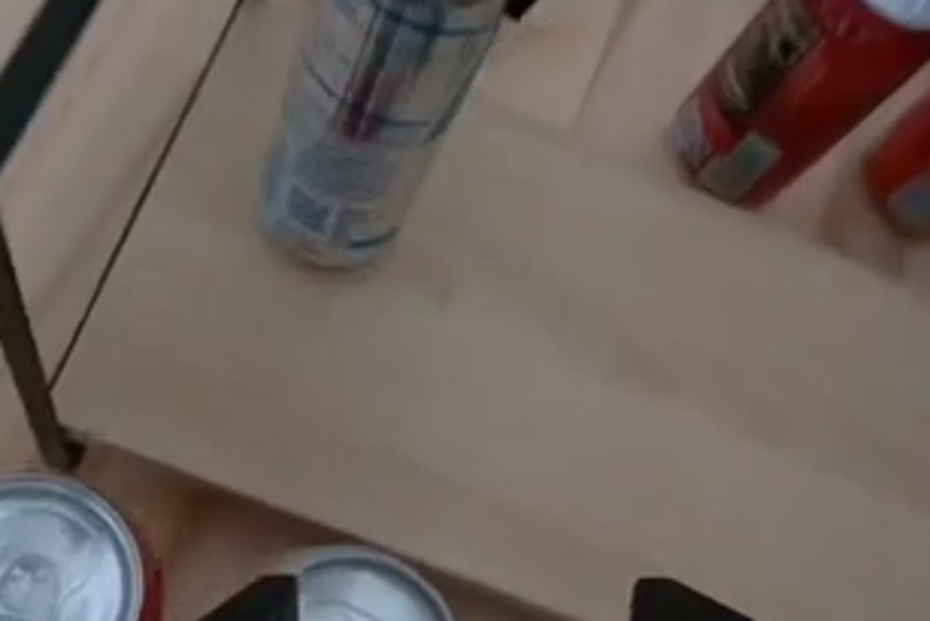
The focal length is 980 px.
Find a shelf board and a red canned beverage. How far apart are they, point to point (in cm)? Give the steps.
Shelf board: at (622, 392), depth ≈ 37.7 cm
Red canned beverage: at (843, 34), depth ≈ 37.9 cm
Offset across the image ≈ 16.5 cm
Depth offset = 37.9 − 37.7 = 0.2 cm
Total distance = √(offset across the image² + depth offset²) = √(16.5² + 0.2²) = 16.5 cm
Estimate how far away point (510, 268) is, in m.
0.381
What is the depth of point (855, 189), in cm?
50.3
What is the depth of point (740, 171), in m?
0.454
